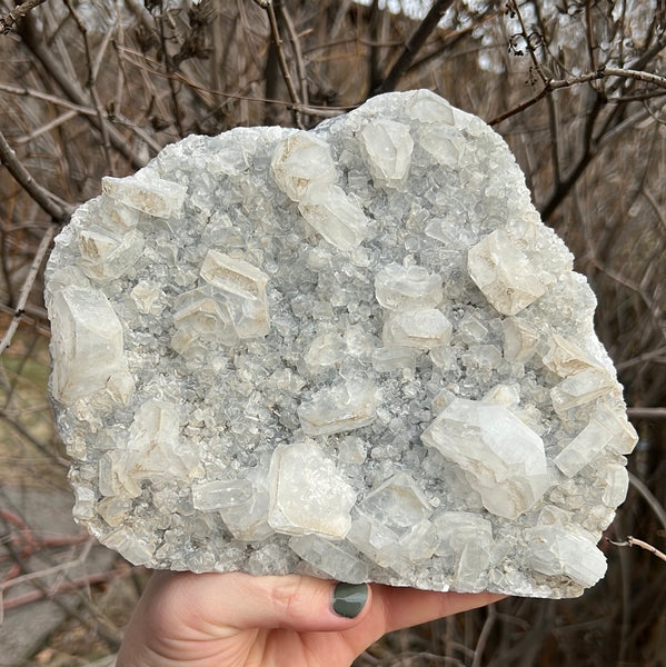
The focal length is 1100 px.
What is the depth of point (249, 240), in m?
0.37
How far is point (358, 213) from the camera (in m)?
0.37
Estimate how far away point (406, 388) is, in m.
0.37
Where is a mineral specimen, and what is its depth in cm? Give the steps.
Position in the image: (336, 361)
Edges: (47, 281), (634, 441)
Span in pixels = sqrt((634 - 47)^2 + (441 - 281)^2) = 608 px
Actual span: about 20.5 cm
Distance = focal length * actual span / span in pixels = 1100 * 20.5 / 608 = 37.1 cm
